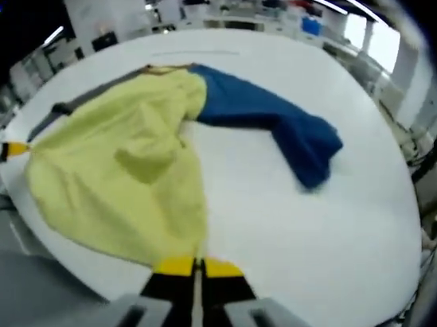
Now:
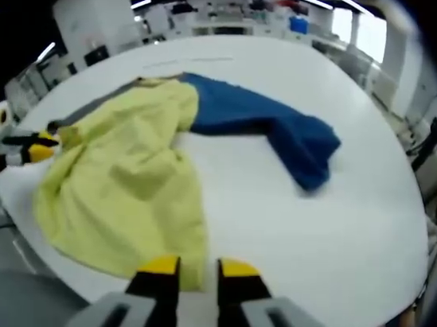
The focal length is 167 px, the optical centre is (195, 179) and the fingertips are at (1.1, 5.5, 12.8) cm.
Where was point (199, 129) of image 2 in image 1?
[205, 119]
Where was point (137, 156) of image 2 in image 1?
[142, 141]
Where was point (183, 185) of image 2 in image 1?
[186, 171]
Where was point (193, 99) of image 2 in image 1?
[200, 90]
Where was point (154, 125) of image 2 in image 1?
[161, 112]
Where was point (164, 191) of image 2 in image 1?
[167, 175]
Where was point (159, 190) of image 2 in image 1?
[162, 174]
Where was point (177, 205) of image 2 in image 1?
[179, 189]
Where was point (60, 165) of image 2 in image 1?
[64, 147]
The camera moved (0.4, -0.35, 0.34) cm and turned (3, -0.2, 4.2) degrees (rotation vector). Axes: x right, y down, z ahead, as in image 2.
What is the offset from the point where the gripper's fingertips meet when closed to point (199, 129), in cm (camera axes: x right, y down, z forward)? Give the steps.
Match in image 1: (205, 119)
Lens distortion: small
Corrected for the turn = (205, 119) rotated by (-3, 0.2, -4.2) degrees = (201, 128)
Disparity in x = 201 − 199 = 2 px, too small to triangulate
Estimated depth ≈ 20.7 cm
Right of the camera ≈ 0.5 cm
Down from the camera ≈ -6.4 cm
From the fingertips = (right, down, depth) − fingertips = (0.5, -6.4, 20.7) − (1.1, 5.5, 12.8) = (-0.6, -11.9, 7.9) cm
Would closing now pinch that exact spot? no
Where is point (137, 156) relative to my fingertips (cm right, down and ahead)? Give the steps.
Match in image 1: (142, 141)
Lens distortion: small
Corrected for the turn = (142, 141) rotated by (-3, 0.2, -4.2) degrees = (141, 154)
Disparity in x = 141 − 137 = 4 px, too small to triangulate
Estimated depth ≈ 17.3 cm
Right of the camera ≈ -6.3 cm
Down from the camera ≈ -2.6 cm
From the fingertips = (right, down, depth) − fingertips = (-6.3, -2.6, 17.3) − (1.1, 5.5, 12.8) = (-7.4, -8.1, 4.5) cm
Would closing now pinch that exact spot? no
